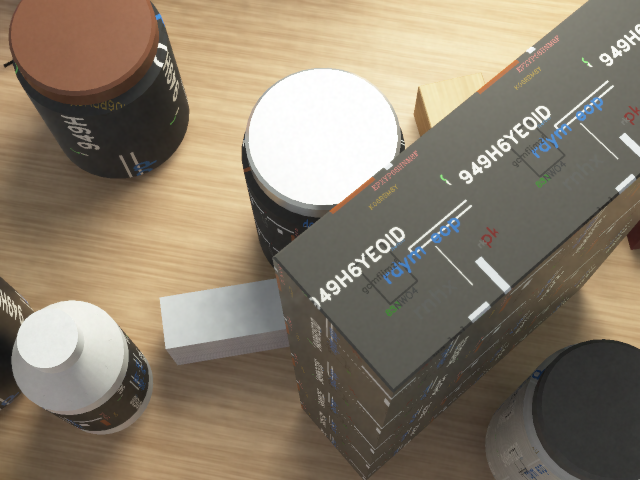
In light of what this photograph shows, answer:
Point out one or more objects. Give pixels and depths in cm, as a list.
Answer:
- block [223,322]: 56.6 cm

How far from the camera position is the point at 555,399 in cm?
44.6

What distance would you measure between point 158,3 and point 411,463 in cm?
35.8

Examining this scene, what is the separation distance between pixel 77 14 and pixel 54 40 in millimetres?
20

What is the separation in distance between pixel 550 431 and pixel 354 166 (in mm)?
159

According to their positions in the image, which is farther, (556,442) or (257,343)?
(257,343)

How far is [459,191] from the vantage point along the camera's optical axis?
1.049ft

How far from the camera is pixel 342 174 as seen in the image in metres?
0.492

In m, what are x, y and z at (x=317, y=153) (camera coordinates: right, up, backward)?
(-0.001, 0.044, -0.496)

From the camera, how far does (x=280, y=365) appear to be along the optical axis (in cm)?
60.4

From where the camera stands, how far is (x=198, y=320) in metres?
0.567

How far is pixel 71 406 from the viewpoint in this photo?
1.662 ft

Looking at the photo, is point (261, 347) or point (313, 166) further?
point (261, 347)

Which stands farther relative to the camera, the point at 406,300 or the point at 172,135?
the point at 172,135

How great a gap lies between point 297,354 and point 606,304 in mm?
262

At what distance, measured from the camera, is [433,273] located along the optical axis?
1.020 ft

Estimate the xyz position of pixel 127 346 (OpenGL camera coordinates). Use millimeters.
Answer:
(-104, -58, -531)

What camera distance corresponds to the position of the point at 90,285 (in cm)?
62.3
